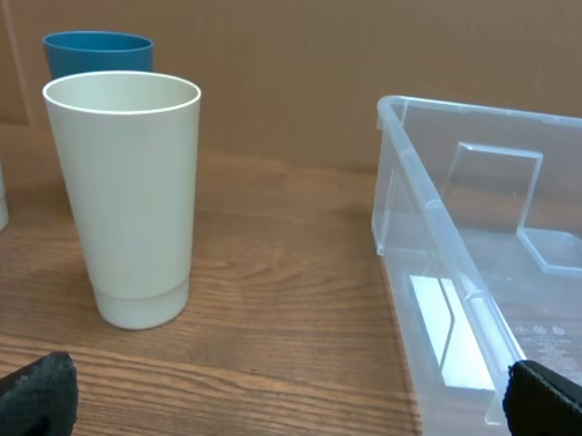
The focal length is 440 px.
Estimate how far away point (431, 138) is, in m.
0.410
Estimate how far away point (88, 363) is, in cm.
29.1
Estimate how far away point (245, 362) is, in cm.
30.6
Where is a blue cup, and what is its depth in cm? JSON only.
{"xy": [84, 51], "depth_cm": 34.3}
